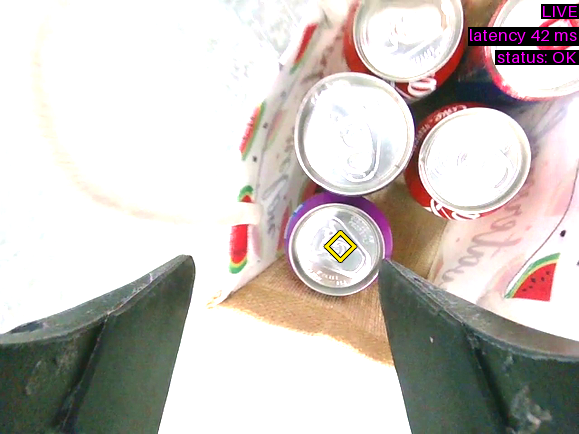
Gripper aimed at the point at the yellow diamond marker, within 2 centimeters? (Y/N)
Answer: N
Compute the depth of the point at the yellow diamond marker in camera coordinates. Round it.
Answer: 20 centimeters
